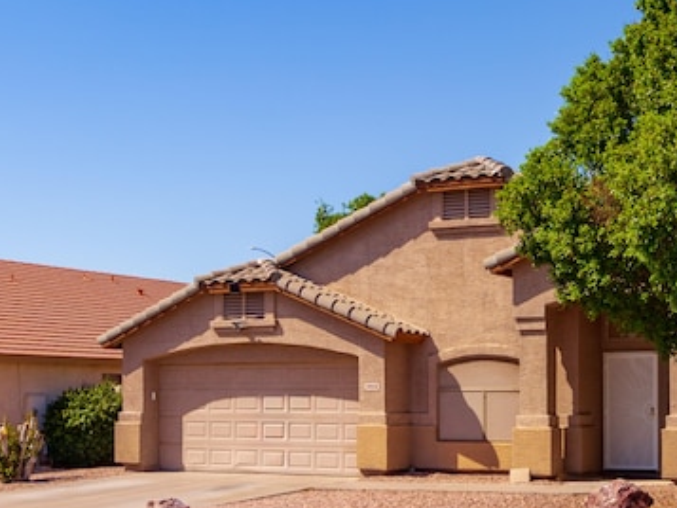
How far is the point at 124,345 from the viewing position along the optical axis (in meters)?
28.5

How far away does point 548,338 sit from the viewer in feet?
76.9

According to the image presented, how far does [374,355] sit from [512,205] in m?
7.62

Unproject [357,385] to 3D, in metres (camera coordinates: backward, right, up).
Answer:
(-25.99, 0.38, -2.59)

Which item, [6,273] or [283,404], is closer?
[283,404]

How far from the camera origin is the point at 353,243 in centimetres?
2769

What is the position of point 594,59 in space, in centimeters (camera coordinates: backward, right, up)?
(-1882, 369, 281)

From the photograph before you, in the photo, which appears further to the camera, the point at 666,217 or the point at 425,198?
the point at 425,198

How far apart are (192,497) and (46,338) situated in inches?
420

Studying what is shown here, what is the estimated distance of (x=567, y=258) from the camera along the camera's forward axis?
17498mm

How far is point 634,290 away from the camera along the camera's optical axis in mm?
17622

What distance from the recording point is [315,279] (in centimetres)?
2805

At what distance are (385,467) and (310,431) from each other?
217 cm

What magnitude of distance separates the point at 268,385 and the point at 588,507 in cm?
990

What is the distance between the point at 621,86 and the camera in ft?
60.3

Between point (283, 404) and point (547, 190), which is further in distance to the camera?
point (283, 404)

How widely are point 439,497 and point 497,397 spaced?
4.20 meters

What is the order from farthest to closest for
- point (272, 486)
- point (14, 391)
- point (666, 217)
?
point (14, 391) → point (272, 486) → point (666, 217)

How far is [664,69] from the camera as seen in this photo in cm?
1741

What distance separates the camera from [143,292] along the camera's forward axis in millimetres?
39549

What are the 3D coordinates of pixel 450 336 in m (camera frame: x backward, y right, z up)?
(-25.70, 2.19, -1.61)

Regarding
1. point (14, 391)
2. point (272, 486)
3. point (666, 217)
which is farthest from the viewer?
point (14, 391)

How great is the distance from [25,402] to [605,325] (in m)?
14.0
